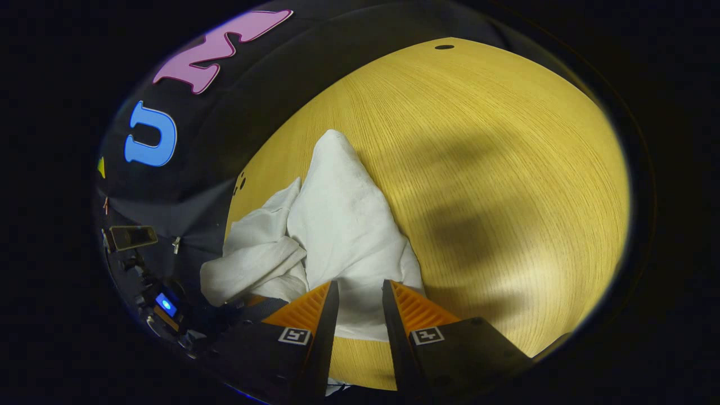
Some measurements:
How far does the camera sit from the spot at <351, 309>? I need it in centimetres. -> ~14.9 cm
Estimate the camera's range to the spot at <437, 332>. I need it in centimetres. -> ~6.5 cm
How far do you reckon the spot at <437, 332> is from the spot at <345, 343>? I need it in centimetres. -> ~17.5 cm
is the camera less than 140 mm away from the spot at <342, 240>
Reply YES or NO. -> NO
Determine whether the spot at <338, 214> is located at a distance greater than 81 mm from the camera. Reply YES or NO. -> YES
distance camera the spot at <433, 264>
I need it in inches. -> ~6.3 in
